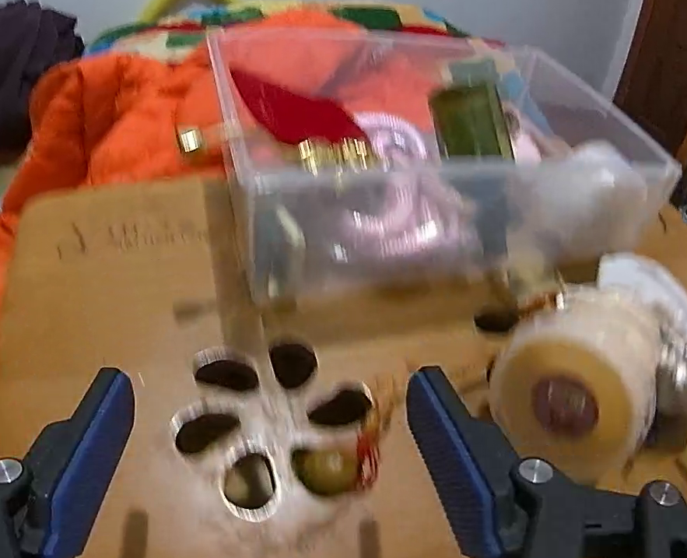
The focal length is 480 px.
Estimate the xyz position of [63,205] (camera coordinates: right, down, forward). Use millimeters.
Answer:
(-158, -41, 236)

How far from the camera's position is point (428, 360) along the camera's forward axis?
21.1 centimetres

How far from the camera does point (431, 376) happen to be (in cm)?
11.0

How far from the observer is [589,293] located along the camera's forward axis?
0.182 meters

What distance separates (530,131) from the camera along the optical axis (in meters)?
0.353

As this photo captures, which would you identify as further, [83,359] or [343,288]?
[343,288]

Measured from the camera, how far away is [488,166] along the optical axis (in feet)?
0.612

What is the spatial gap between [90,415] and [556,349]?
139 mm

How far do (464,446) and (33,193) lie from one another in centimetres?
44.5

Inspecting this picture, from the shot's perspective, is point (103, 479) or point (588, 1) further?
point (588, 1)

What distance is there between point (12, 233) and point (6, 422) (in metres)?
0.322

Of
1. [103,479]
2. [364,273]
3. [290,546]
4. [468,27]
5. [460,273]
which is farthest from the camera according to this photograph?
[468,27]

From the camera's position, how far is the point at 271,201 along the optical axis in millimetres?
168

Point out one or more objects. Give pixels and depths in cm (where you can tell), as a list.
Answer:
- green tin [470,122]: 23.6 cm
- red pouch [303,114]: 23.2 cm
- orange jacket [117,122]
- clear plastic bin [436,185]

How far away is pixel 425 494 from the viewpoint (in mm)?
168

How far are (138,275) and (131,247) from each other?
0.020 metres

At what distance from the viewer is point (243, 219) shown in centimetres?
19.5

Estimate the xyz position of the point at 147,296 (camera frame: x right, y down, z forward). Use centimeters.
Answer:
(-8.9, 0.9, 20.6)
